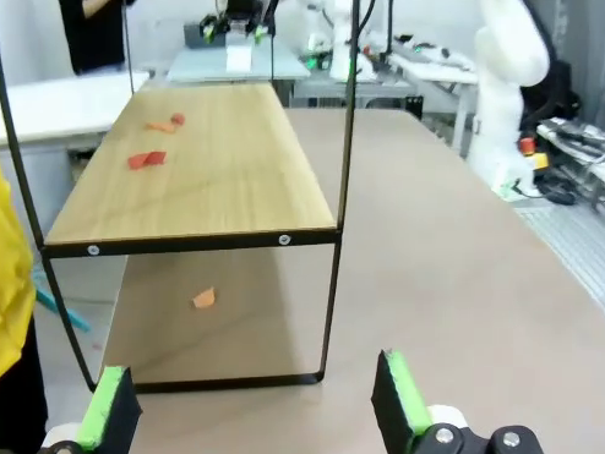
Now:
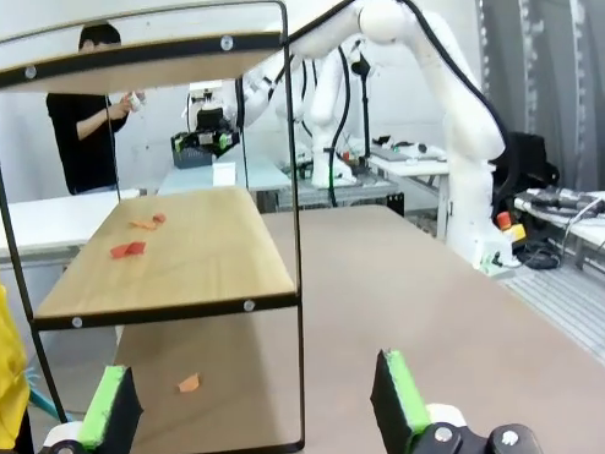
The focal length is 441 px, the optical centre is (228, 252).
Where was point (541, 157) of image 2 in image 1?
[565, 83]
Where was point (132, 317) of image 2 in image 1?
[154, 246]
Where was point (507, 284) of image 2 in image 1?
[524, 213]
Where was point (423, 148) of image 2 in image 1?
[446, 53]
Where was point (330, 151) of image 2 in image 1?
[351, 44]
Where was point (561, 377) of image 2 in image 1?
[575, 334]
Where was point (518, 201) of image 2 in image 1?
[542, 128]
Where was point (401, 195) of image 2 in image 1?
[420, 98]
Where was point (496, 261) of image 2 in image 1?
[516, 187]
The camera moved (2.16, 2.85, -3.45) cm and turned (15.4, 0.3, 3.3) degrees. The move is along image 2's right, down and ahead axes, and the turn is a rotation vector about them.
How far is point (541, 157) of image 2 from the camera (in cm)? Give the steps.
In image 1: (565, 83)
Lens distortion: too large to triangulate
Depth by eye: about 217.7 cm
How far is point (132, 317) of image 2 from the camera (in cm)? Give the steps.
In image 1: (154, 246)
Lens distortion: small
Corrected for the turn = (154, 246) rotated by (-15.4, -0.3, -3.3) degrees = (152, 372)
Shift in y = 372 - 317 = 55 px
Pixels from centre = 372 - 252 = 120 px
Depth = (focal length * move down - pixels from centre * move ahead) / shift = (441 * 2.85 - 120 * (-3.45)) / 55 = (1256.85 - (-414)) / 55 = 1670.85 / 55 = 30.4 cm
